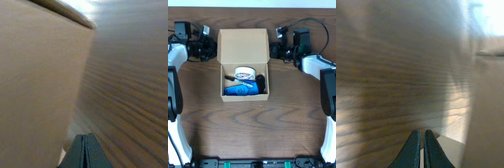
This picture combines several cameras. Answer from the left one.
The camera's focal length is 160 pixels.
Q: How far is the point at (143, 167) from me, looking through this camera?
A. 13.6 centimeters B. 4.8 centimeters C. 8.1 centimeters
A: A
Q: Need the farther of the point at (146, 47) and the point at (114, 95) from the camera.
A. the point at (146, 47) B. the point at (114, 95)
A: B
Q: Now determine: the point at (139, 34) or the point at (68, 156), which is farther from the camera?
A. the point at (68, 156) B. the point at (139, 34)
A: B
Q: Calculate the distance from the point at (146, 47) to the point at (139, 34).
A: 1.9 centimeters
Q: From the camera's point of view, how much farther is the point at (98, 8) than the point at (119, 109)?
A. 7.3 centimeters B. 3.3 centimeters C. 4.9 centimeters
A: A
